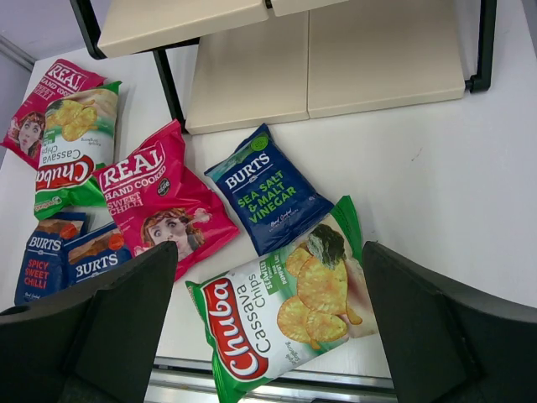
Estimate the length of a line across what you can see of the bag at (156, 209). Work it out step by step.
Physical size ≈ 15.9 cm
Edges: (121, 230), (204, 183)
Apparent size = √((204 - 121)² + (230 - 183)²) = 95 px
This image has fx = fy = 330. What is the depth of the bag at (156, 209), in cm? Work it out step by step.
Depth = focal length · physical size / apparent size = 330 · 15.9 / 95 = 55.2 cm
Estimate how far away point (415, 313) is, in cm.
9.5
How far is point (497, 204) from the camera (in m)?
0.426
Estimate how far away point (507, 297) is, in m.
0.393
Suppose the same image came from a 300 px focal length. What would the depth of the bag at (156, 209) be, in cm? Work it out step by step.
Depth = focal length · physical size / apparent size = 300 · 15.9 / 95 = 50.2 cm
